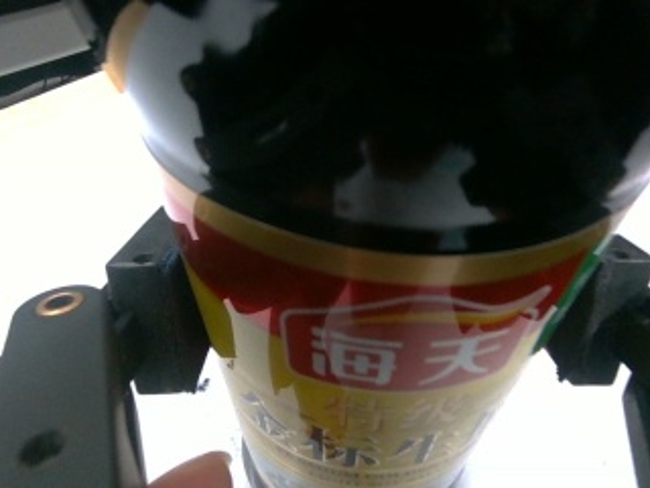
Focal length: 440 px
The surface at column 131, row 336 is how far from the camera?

80 millimeters

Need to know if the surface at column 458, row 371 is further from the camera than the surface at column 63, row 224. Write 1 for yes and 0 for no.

0

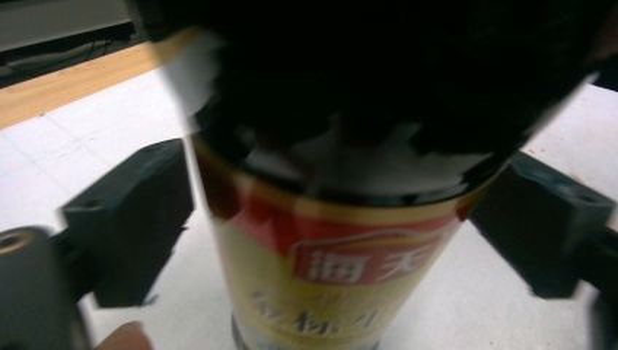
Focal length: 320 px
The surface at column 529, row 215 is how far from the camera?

76 millimeters

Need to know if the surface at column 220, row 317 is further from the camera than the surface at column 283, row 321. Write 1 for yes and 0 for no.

1

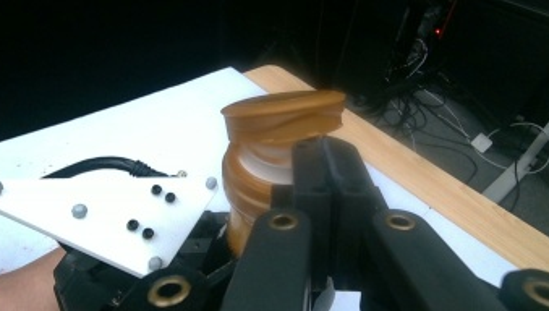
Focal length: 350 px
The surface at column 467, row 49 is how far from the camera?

1675 millimeters

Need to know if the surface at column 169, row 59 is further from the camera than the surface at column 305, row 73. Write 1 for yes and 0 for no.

0

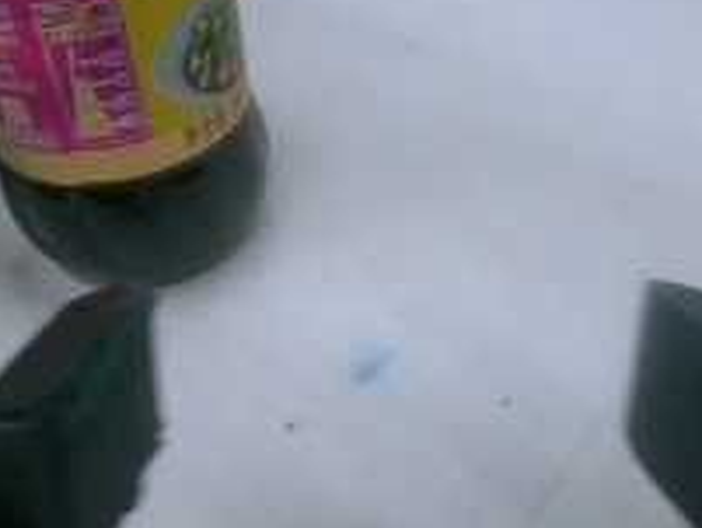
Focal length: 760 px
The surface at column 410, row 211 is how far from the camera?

205 millimeters

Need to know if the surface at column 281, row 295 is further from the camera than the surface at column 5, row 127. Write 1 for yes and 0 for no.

1

